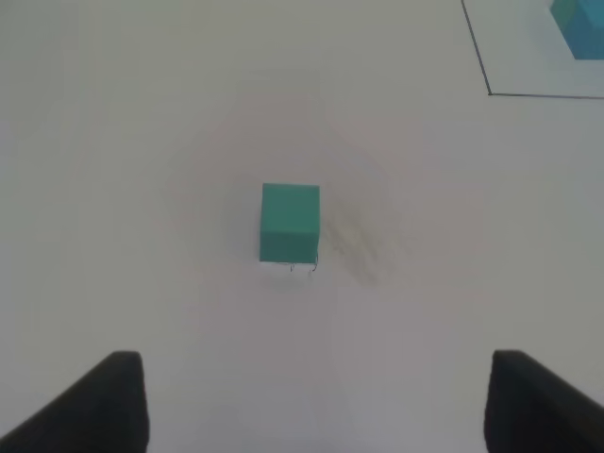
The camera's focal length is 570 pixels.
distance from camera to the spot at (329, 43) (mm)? Around 499 mm
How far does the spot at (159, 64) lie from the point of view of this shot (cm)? Around 47.8 cm
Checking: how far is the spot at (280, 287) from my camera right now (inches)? Around 14.4 in
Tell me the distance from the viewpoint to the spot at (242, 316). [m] Around 0.354 m
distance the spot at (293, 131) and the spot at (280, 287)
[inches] Around 5.3 in
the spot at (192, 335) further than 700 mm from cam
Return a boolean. False
